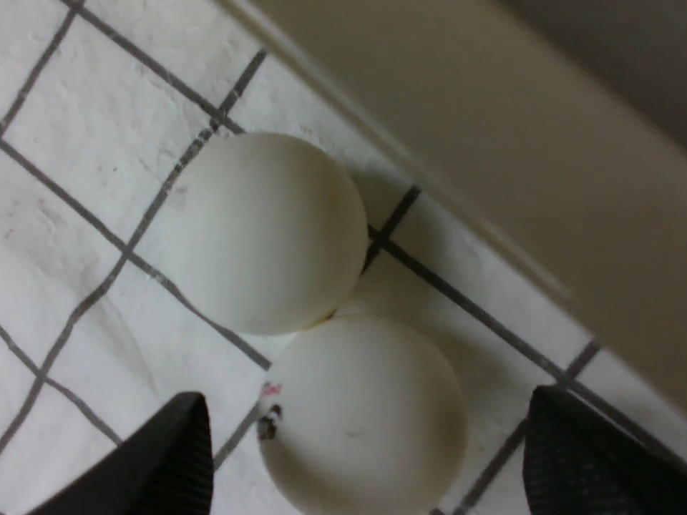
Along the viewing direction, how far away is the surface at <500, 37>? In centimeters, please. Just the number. 5.2
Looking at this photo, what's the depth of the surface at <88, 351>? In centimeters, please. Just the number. 15.9
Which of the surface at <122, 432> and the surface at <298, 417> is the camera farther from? surface at <122, 432>
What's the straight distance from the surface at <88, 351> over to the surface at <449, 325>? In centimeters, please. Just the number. 8.8
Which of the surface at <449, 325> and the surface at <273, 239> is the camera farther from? surface at <449, 325>
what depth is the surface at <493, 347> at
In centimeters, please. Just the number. 13.8
